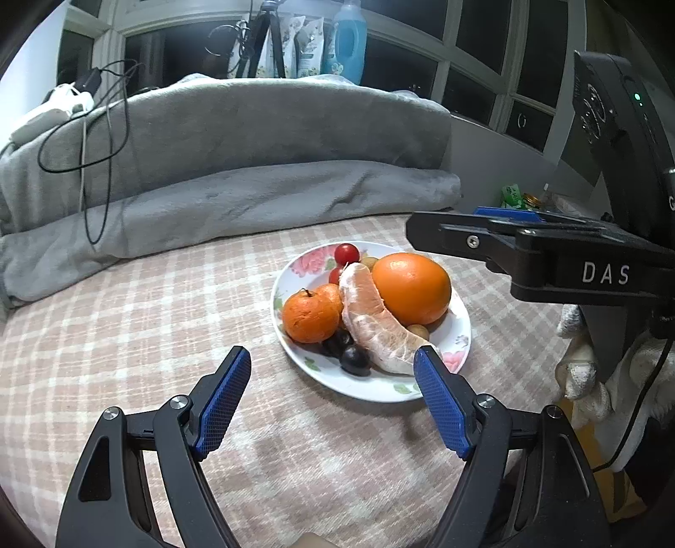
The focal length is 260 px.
- Looking from the camera, how much further away is the grapes at (x=354, y=361) than the spot at pixel (x=504, y=425) in centimetres? Digits only.
= 11.4
- the depth at the plate at (x=367, y=390) in centimetres? Digits only.
= 16.1
- Could you estimate how far the spot at pixel (x=214, y=394) is from the camera in centimetres? Digits only.
= 8.1
- Report the depth value at the spot at pixel (x=211, y=328). (in centimetres) Digits only.
= 21.4
- Is the camera more than 20 centimeters away from the spot at pixel (x=446, y=408)? Return a boolean.
= false
- Is the spot at pixel (x=307, y=359) at less than 8 centimeters from the camera? Return a boolean.
= false
- What's the distance from my viewpoint to the spot at pixel (x=361, y=424) in centimetres? Digits only.
= 16.8
- Let me know the depth of the spot at pixel (x=499, y=304). (in centimetres) Digits only.
= 28.1
